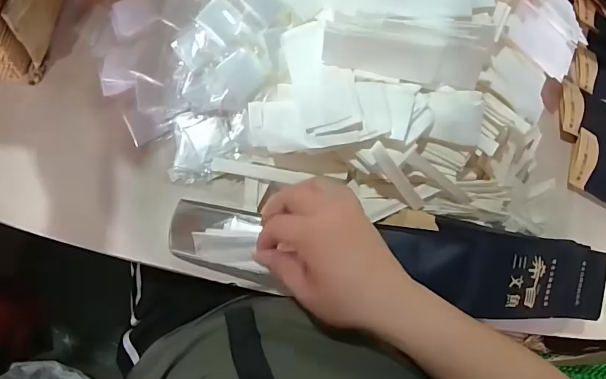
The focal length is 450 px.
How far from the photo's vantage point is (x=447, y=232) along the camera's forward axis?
1.328ft

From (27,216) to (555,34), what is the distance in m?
0.609

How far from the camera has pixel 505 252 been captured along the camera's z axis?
39.3 cm

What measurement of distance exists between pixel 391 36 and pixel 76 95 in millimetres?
313

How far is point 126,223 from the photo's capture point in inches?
16.30

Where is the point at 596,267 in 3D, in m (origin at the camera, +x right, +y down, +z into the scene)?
(0.342, 0.092, 0.434)

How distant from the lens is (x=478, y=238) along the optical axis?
402 mm

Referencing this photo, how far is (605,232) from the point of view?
0.492 meters

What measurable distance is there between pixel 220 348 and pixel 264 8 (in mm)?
309

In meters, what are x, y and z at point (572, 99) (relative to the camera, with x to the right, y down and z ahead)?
(0.355, -0.113, 0.502)

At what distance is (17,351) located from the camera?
83.2 cm

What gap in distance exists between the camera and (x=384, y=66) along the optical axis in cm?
37.7

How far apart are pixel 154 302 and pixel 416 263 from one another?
27.5 centimetres

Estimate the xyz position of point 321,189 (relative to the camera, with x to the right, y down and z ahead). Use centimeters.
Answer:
(1.4, 0.0, 34.9)

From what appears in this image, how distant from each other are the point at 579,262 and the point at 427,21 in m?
0.312

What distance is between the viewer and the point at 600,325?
1.611 ft

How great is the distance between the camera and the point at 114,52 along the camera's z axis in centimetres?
41.0
